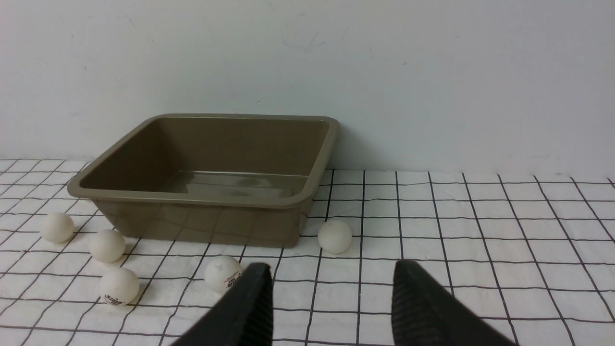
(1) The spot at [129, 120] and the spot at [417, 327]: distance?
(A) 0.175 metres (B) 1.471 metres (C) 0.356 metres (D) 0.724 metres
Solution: (D)
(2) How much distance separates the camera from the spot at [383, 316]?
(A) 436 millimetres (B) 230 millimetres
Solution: (A)
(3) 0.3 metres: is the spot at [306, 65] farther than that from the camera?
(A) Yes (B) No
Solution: (A)
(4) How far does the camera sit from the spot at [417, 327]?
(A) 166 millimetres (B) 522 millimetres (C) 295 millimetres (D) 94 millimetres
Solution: (D)
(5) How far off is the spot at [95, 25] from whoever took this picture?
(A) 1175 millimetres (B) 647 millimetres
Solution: (B)
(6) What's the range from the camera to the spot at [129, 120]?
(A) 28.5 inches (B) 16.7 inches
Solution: (A)
